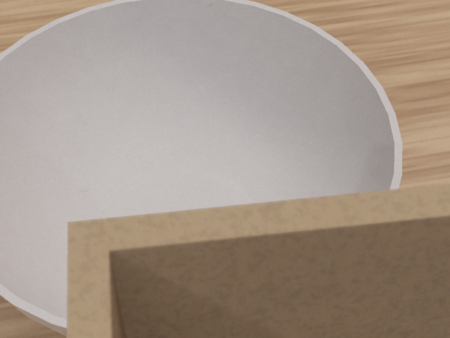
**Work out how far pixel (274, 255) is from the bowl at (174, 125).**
Around 23.7 centimetres

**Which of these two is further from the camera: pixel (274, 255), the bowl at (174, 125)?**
The bowl at (174, 125)

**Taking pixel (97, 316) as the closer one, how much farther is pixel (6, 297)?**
Around 12.6 centimetres

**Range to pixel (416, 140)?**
Around 41.0 centimetres

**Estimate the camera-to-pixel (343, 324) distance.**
Around 19.5 centimetres

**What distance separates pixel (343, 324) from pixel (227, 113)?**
Around 21.5 centimetres

